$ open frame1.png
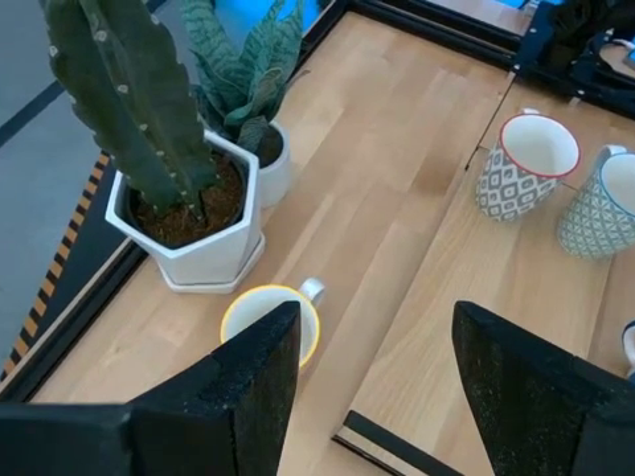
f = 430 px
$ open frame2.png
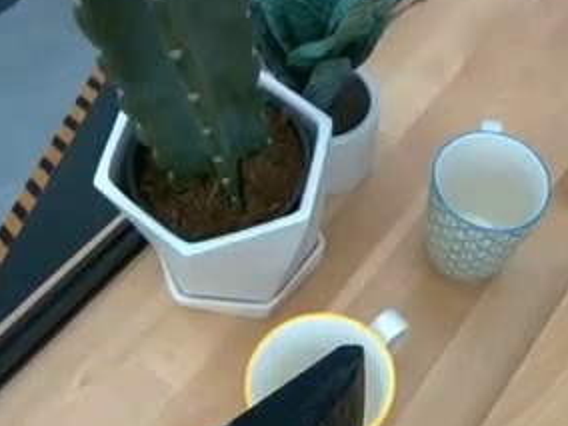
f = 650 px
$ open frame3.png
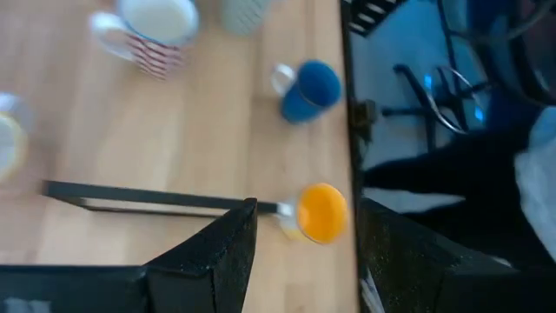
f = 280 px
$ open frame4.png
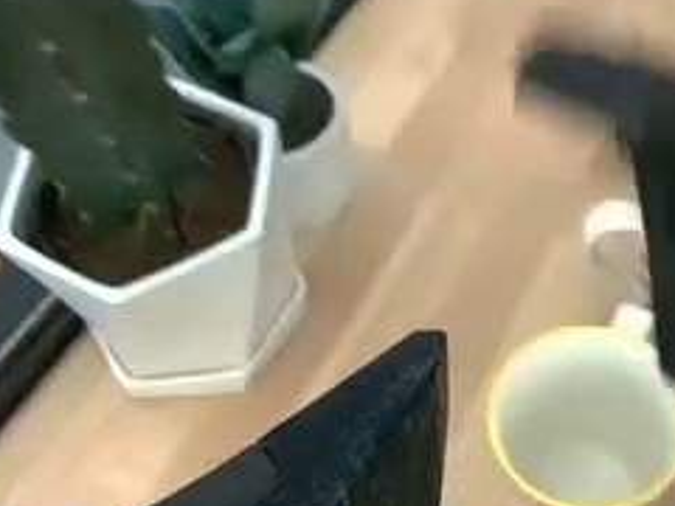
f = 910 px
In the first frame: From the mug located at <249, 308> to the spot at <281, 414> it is 319 millimeters.
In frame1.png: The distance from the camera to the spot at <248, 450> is 67 millimeters.
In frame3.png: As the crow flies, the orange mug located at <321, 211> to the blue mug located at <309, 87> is 214 millimeters.
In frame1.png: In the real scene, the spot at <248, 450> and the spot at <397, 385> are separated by 381 millimeters, point to point.
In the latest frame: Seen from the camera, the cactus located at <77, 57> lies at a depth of 374 millimeters.
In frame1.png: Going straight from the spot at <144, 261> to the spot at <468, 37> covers 644 millimeters.
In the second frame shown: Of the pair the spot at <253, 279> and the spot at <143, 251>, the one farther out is the spot at <143, 251>.
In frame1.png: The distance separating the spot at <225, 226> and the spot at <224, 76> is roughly 161 millimeters.
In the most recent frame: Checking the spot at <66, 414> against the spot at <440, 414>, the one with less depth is the spot at <440, 414>.
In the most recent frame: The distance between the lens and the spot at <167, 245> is 485 millimeters.
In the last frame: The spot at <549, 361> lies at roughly 401 millimeters from the camera.
